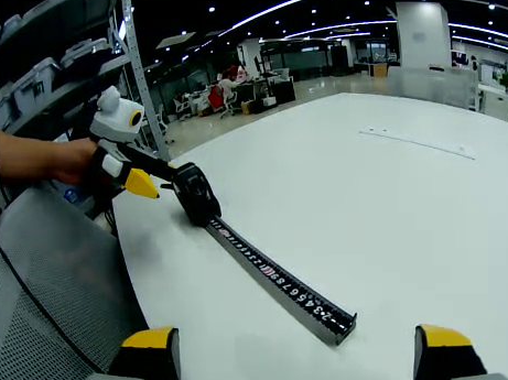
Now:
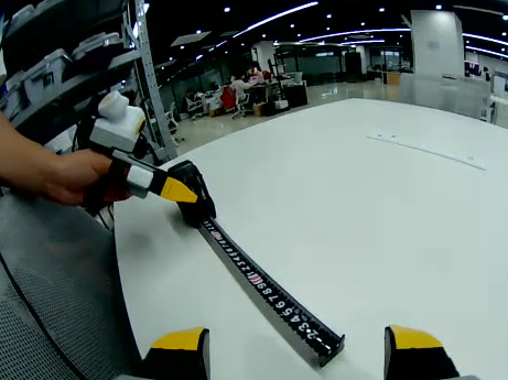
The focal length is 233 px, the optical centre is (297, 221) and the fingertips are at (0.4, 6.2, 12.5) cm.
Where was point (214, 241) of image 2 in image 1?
[223, 238]
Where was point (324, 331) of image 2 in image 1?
[337, 313]
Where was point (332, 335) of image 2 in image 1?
[344, 315]
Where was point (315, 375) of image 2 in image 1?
[331, 353]
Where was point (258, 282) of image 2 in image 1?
[271, 273]
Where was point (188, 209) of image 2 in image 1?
[194, 210]
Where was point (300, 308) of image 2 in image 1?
[313, 294]
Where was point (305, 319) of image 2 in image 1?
[319, 303]
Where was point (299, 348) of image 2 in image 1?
[315, 329]
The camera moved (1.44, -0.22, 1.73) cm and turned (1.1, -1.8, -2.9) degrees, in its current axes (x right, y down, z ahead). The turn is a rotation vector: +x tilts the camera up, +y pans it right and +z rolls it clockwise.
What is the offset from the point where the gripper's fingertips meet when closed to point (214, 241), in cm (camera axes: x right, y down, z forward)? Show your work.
Same point in image 1: (223, 238)
Lens distortion: too large to triangulate
Depth ≈ 27.7 cm
Right of the camera ≈ -10.4 cm
Down from the camera ≈ 2.5 cm
Offset = (right, down, depth) − fingertips = (-10.4, 2.5, 27.7) − (0.4, 6.2, 12.5) = (-10.8, -3.7, 15.2) cm
Between the fingers? no
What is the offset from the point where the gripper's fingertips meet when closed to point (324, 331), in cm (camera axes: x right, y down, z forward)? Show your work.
Same point in image 1: (337, 313)
Lens distortion: small
With the camera's turn undone = (337, 313) rotated by (-1.1, 1.8, 2.9) degrees = (340, 321)
Shift in x = 340 − 324 = 16 px
Pixels from centre = 340 − 297 = 43 px
Depth = (focal length × move right − pixels from centre × move ahead) ÷ shift = (233 × 1.44 − 43 × 1.73) ÷ 16 = (335.52 − 74.39) ÷ 16 = 261.13 ÷ 16 = 16.3 cm
Right of the camera ≈ 2.0 cm
Down from the camera ≈ 8.4 cm
Offset = (right, down, depth) − fingertips = (2.0, 8.4, 16.3) − (0.4, 6.2, 12.5) = (1.6, 2.2, 3.8) cm
Between the fingers? no
